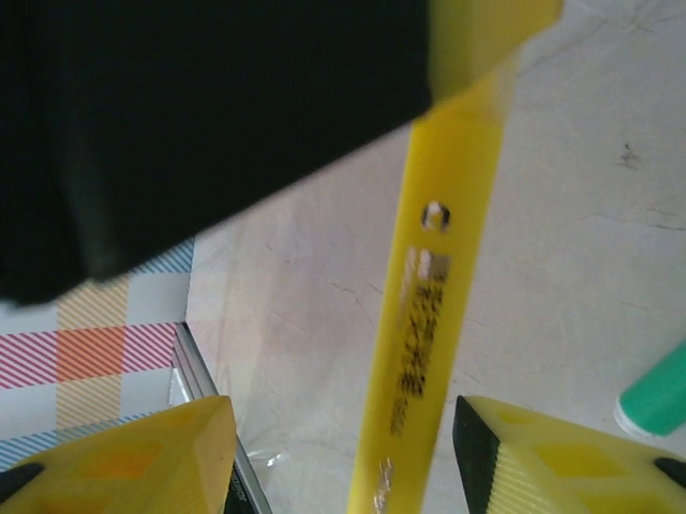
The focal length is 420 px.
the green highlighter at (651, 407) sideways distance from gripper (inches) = right 4
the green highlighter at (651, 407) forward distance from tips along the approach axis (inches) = 1
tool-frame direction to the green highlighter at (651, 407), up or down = down
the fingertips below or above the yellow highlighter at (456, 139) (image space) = below
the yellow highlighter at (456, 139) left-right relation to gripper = right
